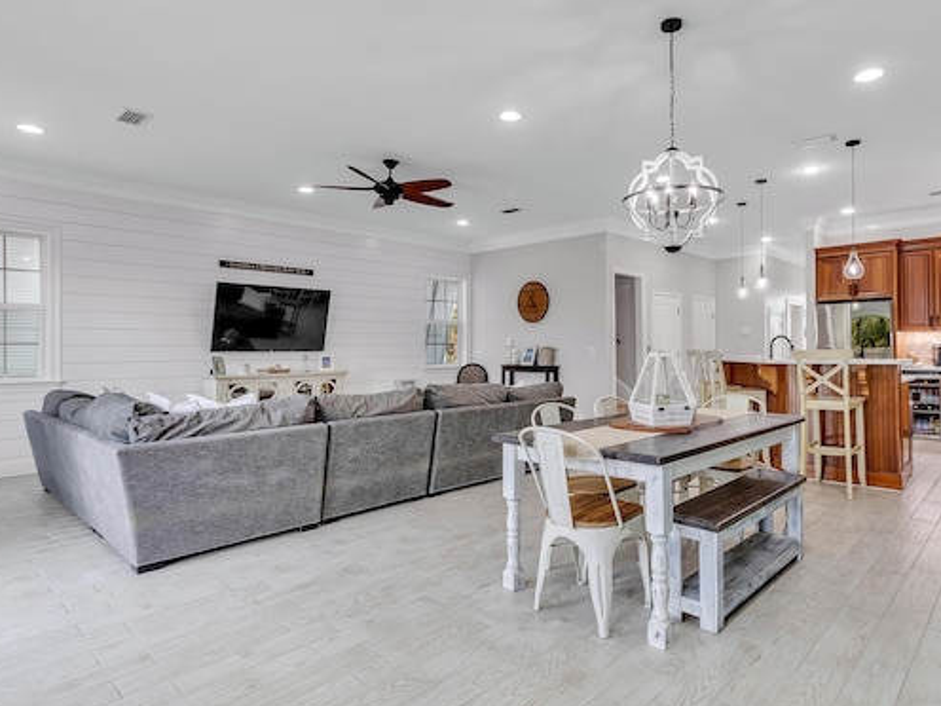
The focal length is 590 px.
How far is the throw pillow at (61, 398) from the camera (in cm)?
422.9
